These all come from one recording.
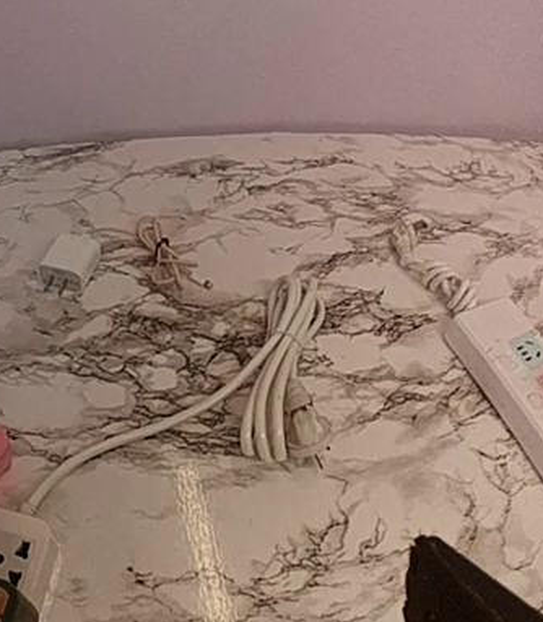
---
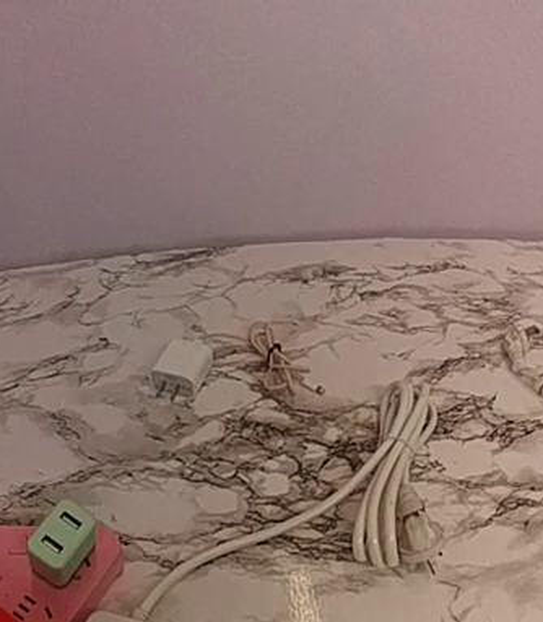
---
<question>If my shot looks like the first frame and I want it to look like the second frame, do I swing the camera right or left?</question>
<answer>left</answer>
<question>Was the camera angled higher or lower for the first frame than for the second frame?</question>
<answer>lower</answer>
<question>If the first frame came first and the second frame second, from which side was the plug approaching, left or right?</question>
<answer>left</answer>
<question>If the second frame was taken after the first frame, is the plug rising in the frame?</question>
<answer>no</answer>
